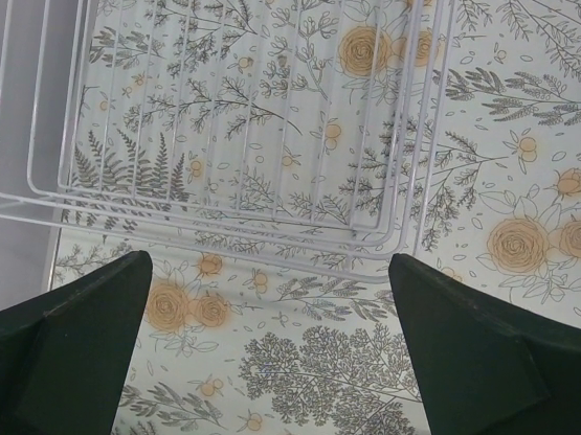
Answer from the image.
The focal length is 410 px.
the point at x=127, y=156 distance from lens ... 35.8 cm.
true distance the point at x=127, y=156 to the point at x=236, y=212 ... 11.7 cm.
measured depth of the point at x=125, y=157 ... 35.8 cm.
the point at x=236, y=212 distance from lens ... 32.9 cm.
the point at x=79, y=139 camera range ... 36.8 cm.
